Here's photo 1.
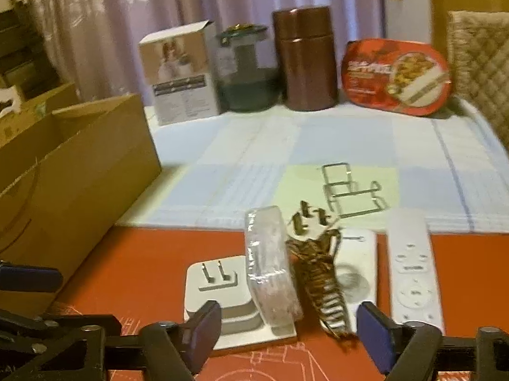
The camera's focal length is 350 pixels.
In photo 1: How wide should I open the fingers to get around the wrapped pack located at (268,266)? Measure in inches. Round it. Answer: approx. 1 in
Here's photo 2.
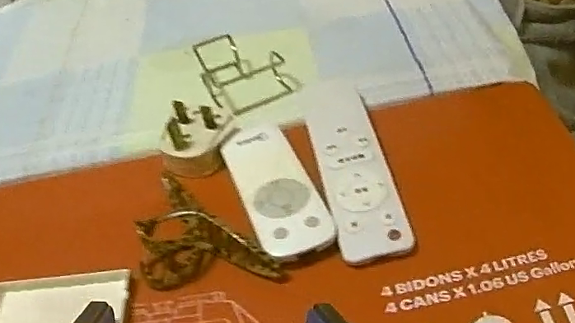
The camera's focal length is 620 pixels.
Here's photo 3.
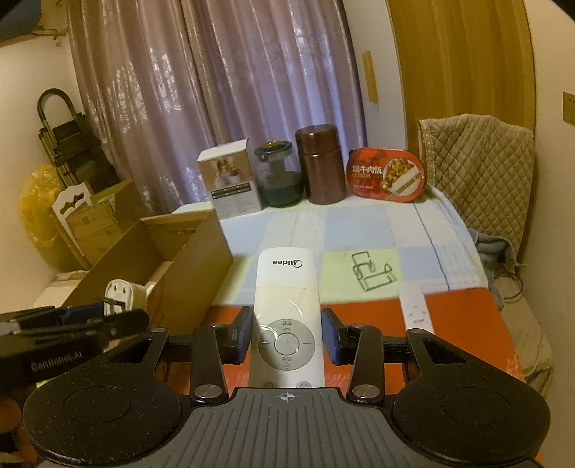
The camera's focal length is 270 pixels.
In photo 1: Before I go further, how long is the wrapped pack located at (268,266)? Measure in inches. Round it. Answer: approx. 4 in
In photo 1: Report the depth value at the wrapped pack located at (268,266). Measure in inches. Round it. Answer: approx. 9 in
